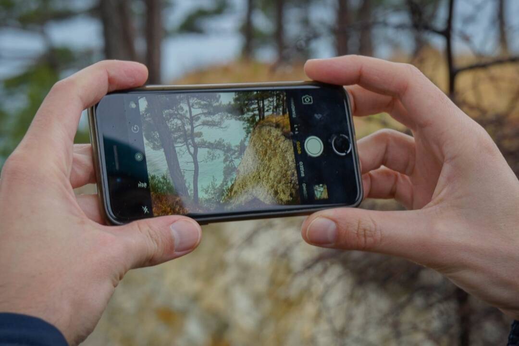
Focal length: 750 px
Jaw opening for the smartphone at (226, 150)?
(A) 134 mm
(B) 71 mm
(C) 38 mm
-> B
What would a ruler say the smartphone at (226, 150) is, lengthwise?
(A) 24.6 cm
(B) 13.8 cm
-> B
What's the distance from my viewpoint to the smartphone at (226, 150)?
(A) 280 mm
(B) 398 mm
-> B
